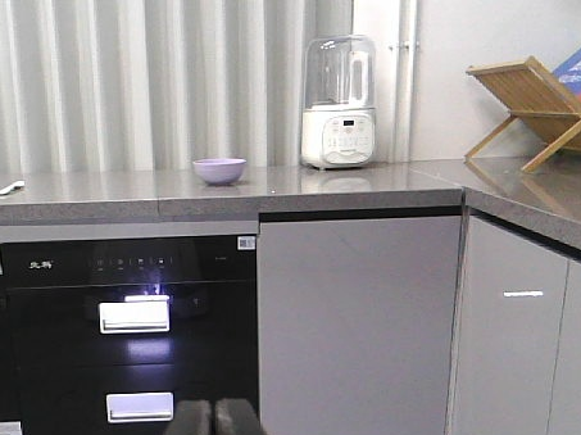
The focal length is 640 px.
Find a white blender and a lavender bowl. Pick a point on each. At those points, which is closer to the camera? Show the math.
White blender: at (337, 103), depth: about 185.5 cm
Lavender bowl: at (221, 168), depth: about 155.3 cm
Comparison: 155.3 < 185.5
Answer: lavender bowl
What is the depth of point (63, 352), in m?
1.538
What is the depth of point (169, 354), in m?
1.544
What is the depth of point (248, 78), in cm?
197.9
